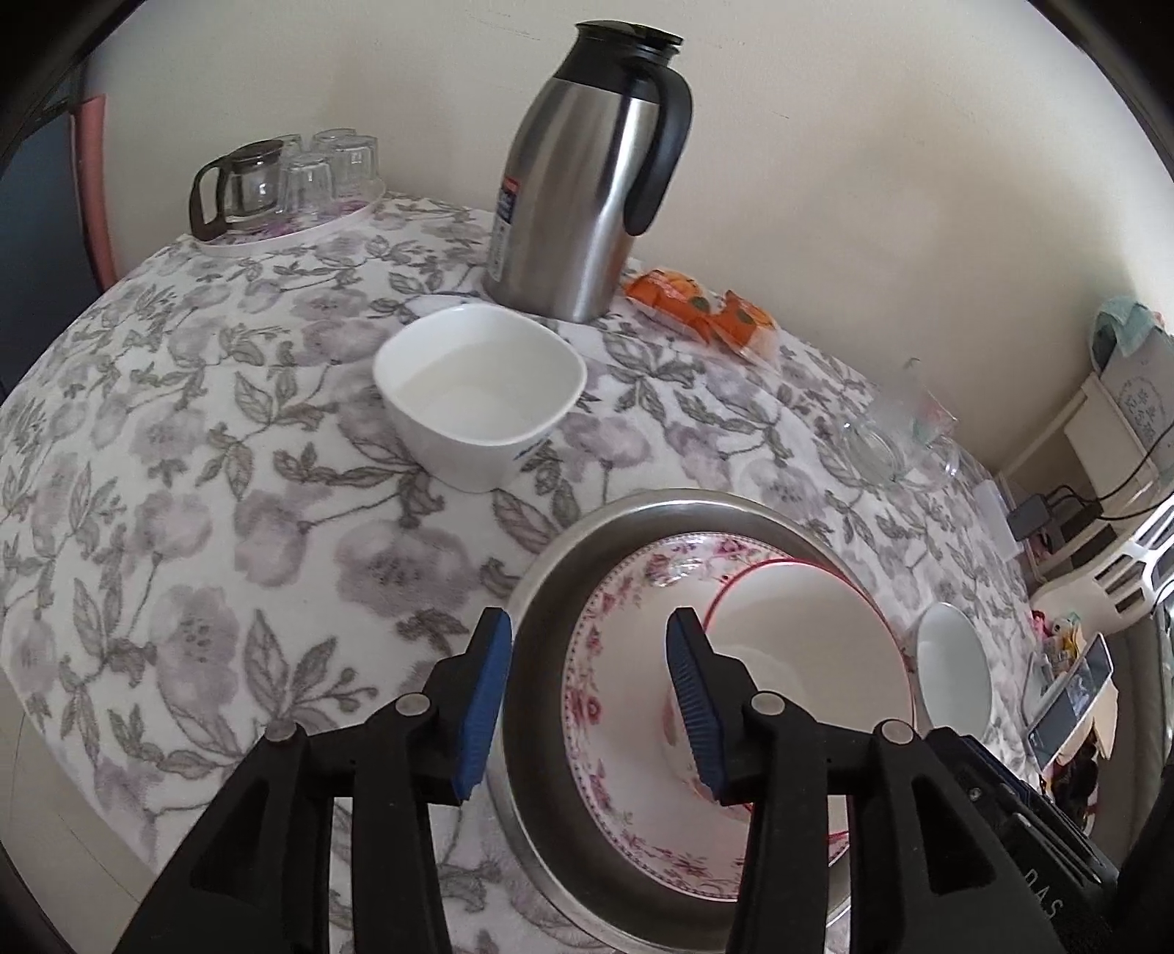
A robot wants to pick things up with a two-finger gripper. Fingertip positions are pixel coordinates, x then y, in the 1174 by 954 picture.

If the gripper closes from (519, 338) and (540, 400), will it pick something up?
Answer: No

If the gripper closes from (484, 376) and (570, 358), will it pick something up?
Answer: Yes

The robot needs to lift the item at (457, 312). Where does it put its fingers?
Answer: [[514, 401], [603, 412]]

